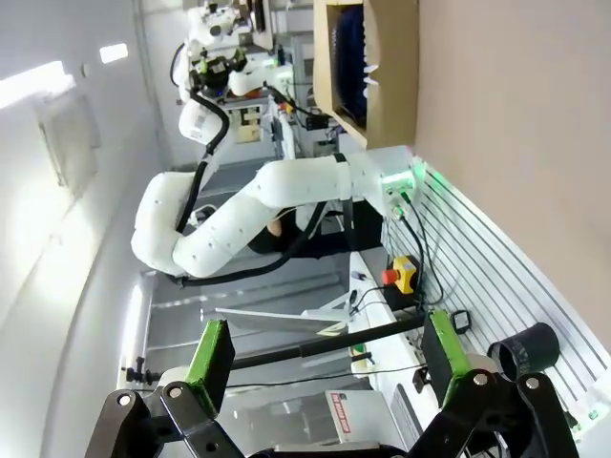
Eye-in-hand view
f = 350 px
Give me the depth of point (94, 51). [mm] ~2748 millimeters
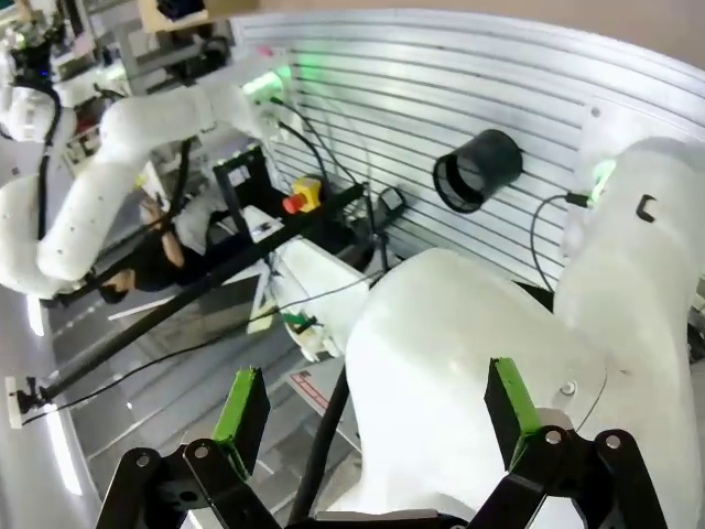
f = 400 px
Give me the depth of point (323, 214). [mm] ~589 millimeters
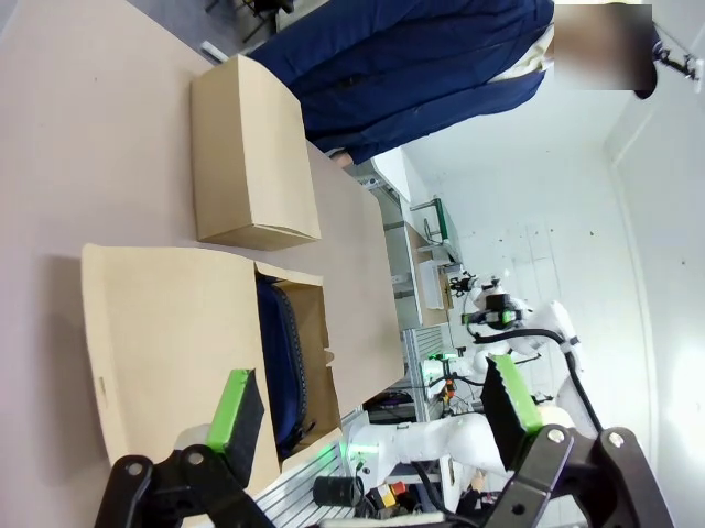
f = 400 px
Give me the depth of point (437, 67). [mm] ~731 millimeters
